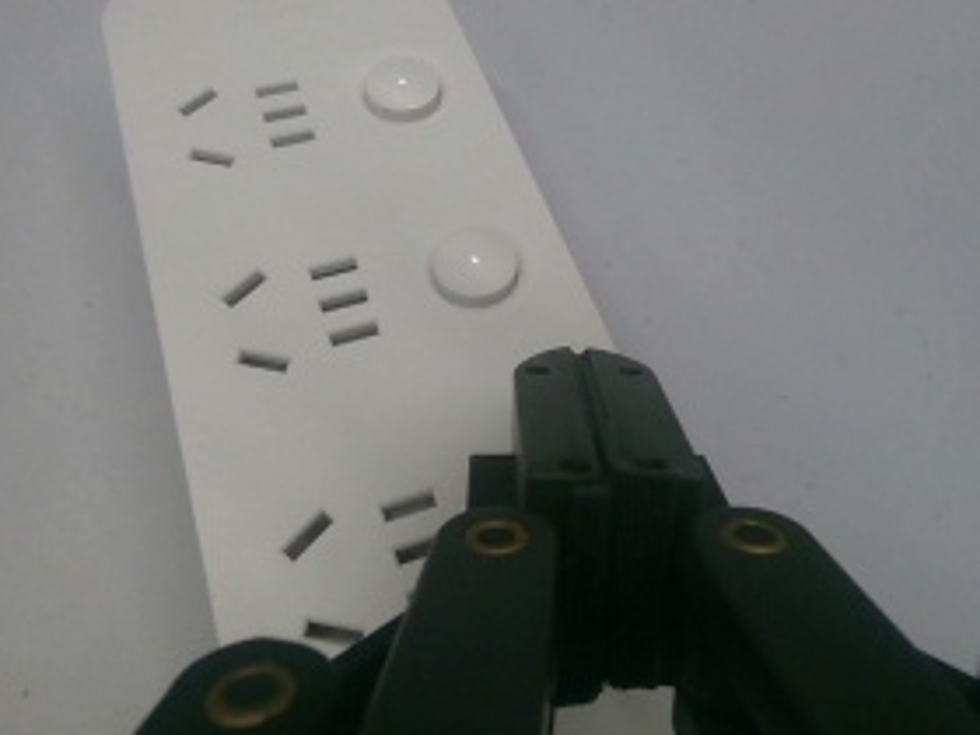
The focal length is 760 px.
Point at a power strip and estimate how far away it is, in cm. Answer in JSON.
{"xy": [365, 278], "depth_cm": 12.3}
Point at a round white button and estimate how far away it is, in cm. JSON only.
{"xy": [474, 257], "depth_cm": 12.4}
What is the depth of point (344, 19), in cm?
15.0
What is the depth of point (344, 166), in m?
0.133
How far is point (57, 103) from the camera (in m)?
0.175
